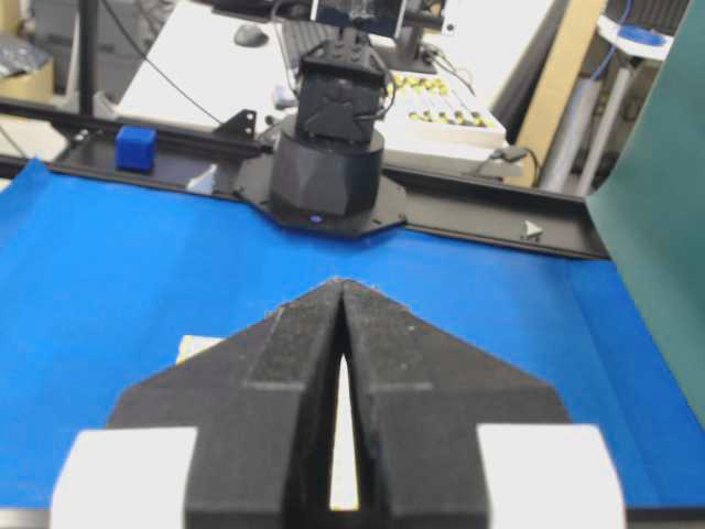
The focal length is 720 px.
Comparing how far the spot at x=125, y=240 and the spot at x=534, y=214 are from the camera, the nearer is the spot at x=125, y=240.
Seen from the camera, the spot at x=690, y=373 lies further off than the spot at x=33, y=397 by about 8.5 cm.
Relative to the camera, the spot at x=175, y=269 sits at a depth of 68.9 cm.
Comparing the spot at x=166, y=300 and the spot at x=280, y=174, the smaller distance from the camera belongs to the spot at x=166, y=300.
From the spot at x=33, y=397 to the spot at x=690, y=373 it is 52.2 cm.
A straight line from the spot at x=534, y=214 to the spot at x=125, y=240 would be 51.3 cm long.
